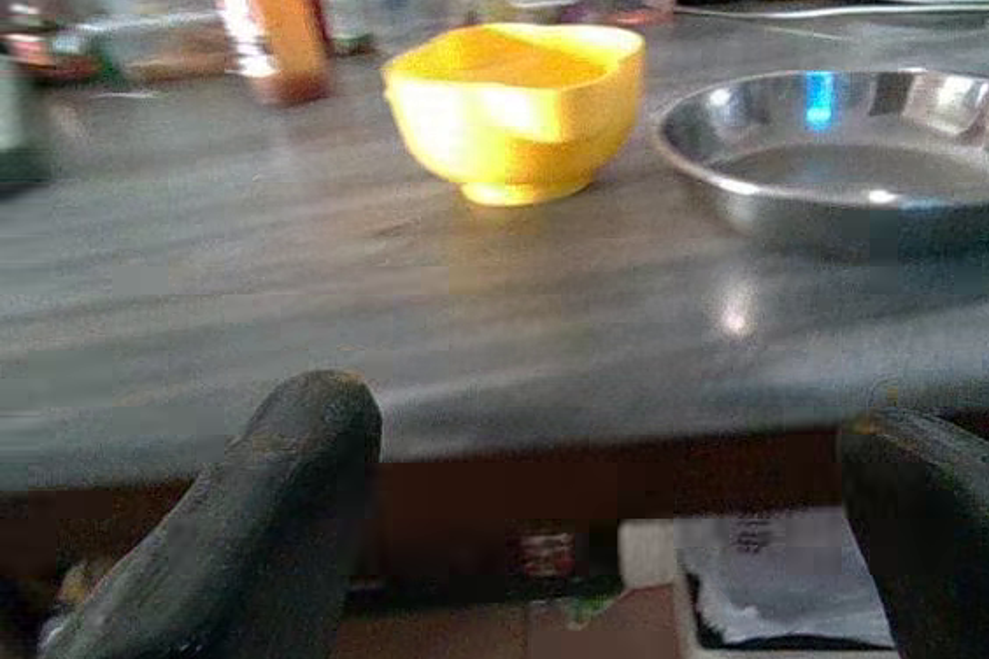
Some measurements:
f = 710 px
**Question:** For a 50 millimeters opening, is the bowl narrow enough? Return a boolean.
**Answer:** False

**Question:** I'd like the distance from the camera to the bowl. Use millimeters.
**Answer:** Approx. 248 millimeters

